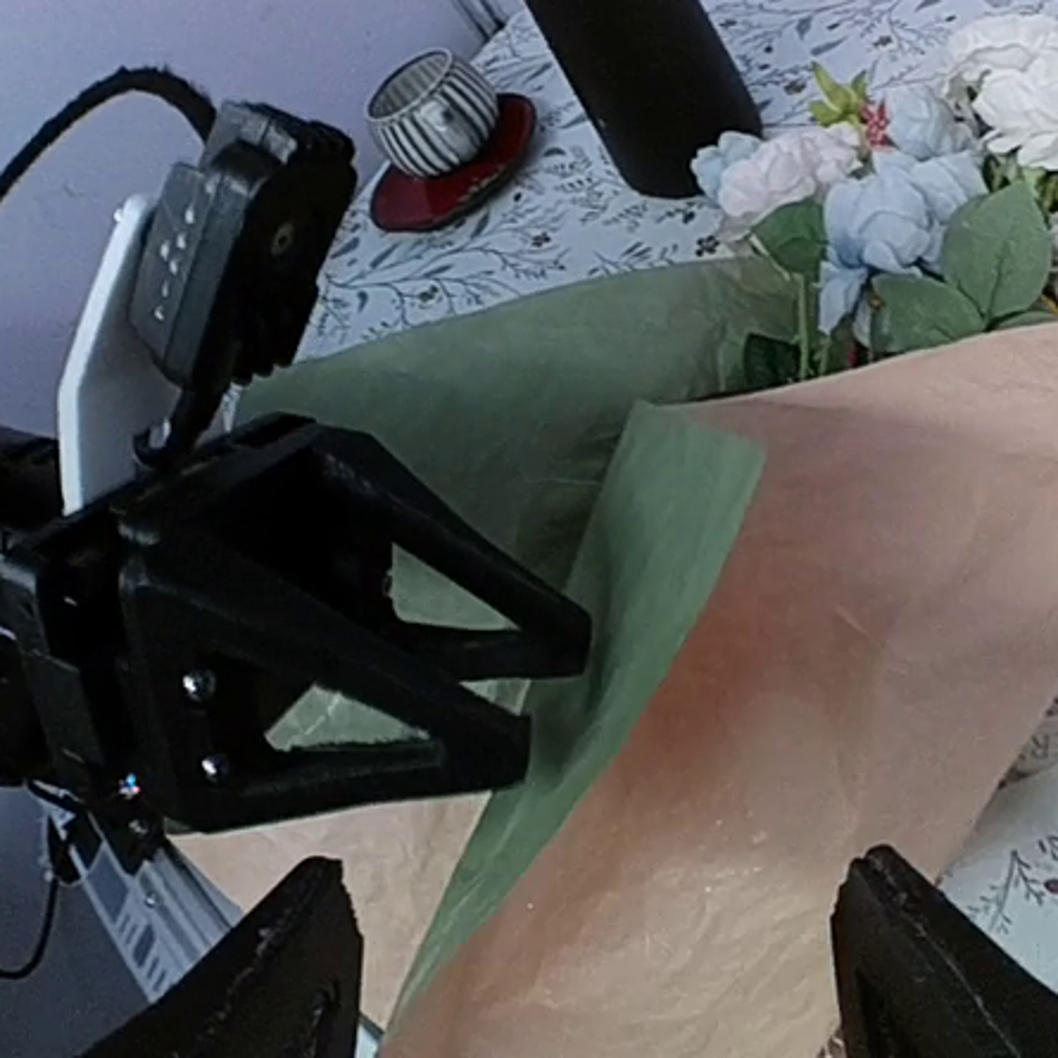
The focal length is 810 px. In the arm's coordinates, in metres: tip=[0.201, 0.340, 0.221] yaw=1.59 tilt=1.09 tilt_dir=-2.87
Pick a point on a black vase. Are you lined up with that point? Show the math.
Black vase: at (647, 65)
Going straight down, the gripper lands at: (861, 916)
Offset right in the picture ≈ -0.009 m
Offset up in the picture ≈ 0.397 m
Picture right, in the arm's axes = (cos(yaw), sin(yaw)) = (cos(1.59), sin(1.59)) = (-0.019, 1.000)
Picture up, in the arm's axes = (-sin(yaw), cos(yaw)) = (-1.000, -0.019)
Move = offset right × picture right + offset up × picture up = -0.009 × (-0.019, 1.000) + 0.397 × (-1.000, -0.019) = (-0.397, -0.017) m
Goal = tip + move = (0.201, 0.340) + (-0.397, -0.017) = (-0.196, 0.323) m
Distance to move = √((-0.397)² + (-0.017)²) = 0.397 m
Lined up (within 0.02 m)? 0.397 ≥ 0.02, so no
